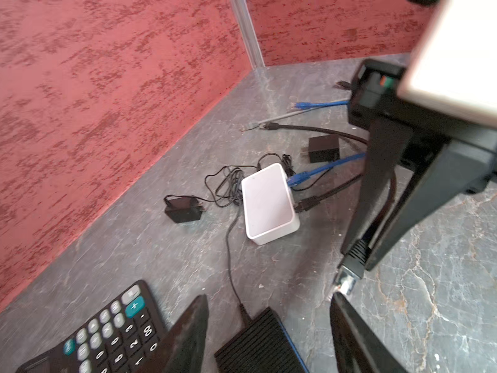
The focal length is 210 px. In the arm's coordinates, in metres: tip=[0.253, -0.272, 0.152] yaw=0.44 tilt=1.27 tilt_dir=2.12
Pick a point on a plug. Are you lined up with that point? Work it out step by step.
Plug: pixel (184, 210)
Spot straight below the gripper: (319, 358)
Offset right in the image ~ -0.178 m
Offset up in the image ~ 0.185 m
Image right, in the arm's axes = (cos(yaw), sin(yaw)) = (cos(0.44), sin(0.44)) = (0.905, 0.426)
Image up, in the arm's axes = (-sin(yaw), cos(yaw)) = (-0.426, 0.905)
Move = offset right * image right + offset up * image up = -0.178 * (0.905, 0.426) + 0.185 * (-0.426, 0.905) = (-0.240, 0.092) m
Goal = tip + move = (0.253, -0.272) + (-0.240, 0.092) = (0.013, -0.180) m
Distance to move = sqrt((-0.240)**2 + 0.092**2) = 0.257 m
Lined up (within 0.02 m)? 0.257 >= 0.02, so no
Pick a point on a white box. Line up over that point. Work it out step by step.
White box: pixel (271, 218)
Spot straight below the gripper: (319, 358)
Offset right in the image ~ -0.033 m
Offset up in the image ~ 0.138 m
Image right, in the arm's axes = (cos(yaw), sin(yaw)) = (cos(0.44), sin(0.44)) = (0.905, 0.426)
Image up, in the arm's axes = (-sin(yaw), cos(yaw)) = (-0.426, 0.905)
Move = offset right * image right + offset up * image up = -0.033 * (0.905, 0.426) + 0.138 * (-0.426, 0.905) = (-0.089, 0.111) m
Goal = tip + move = (0.253, -0.272) + (-0.089, 0.111) = (0.164, -0.161) m
Distance to move = sqrt((-0.089)**2 + 0.111**2) = 0.142 m
Already lined up (within 0.02 m)? 0.142 >= 0.02, so no
